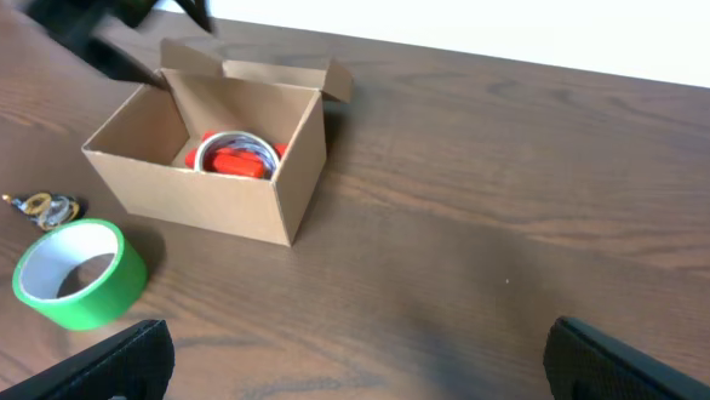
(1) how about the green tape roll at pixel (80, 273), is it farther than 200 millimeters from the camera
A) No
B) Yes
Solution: B) Yes
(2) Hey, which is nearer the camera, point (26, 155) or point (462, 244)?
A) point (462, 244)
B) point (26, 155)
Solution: A) point (462, 244)
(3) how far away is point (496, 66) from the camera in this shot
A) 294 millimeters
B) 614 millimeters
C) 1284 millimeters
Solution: B) 614 millimeters
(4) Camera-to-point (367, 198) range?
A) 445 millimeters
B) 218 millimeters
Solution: A) 445 millimeters
